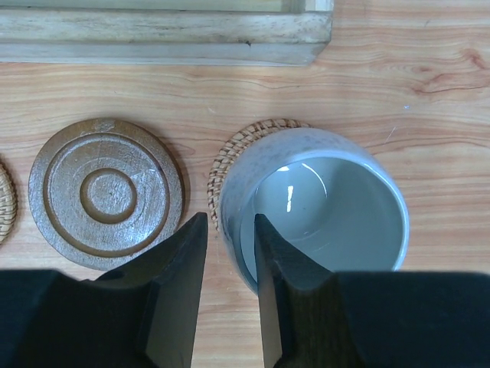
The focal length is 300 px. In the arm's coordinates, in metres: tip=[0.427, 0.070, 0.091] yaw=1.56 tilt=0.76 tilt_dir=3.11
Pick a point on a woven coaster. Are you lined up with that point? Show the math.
Woven coaster: pixel (261, 129)
Going straight down, the gripper lands at: (229, 221)
Gap right in the picture ~ 0.020 m
Gap up in the picture ~ 0.049 m
Picture right, in the arm's axes = (cos(yaw), sin(yaw)) = (cos(1.56), sin(1.56)) = (0.011, 1.000)
Picture up, in the arm's axes = (-sin(yaw), cos(yaw)) = (-1.000, 0.011)
Move = gap right * picture right + gap up * picture up = 0.020 * (0.011, 1.000) + 0.049 * (-1.000, 0.011) = (-0.049, 0.021) m
Goal = tip + move = (0.427, 0.070) + (-0.049, 0.021) = (0.378, 0.091) m
Distance to move = sqrt((-0.049)**2 + 0.021**2) = 0.053 m
Lined up (within 0.02 m)? 0.053 >= 0.02, so no
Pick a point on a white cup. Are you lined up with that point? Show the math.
White cup: pixel (324, 192)
Going straight down, the gripper lands at: (229, 221)
Gap right in the picture ~ 0.063 m
Gap up in the picture ~ 0.007 m
Picture right, in the arm's axes = (cos(yaw), sin(yaw)) = (cos(1.56), sin(1.56)) = (0.011, 1.000)
Picture up, in the arm's axes = (-sin(yaw), cos(yaw)) = (-1.000, 0.011)
Move = gap right * picture right + gap up * picture up = 0.063 * (0.011, 1.000) + 0.007 * (-1.000, 0.011) = (-0.006, 0.063) m
Goal = tip + move = (0.427, 0.070) + (-0.006, 0.063) = (0.421, 0.133) m
Distance to move = sqrt((-0.006)**2 + 0.063**2) = 0.063 m
Lined up (within 0.02 m)? 0.063 >= 0.02, so no
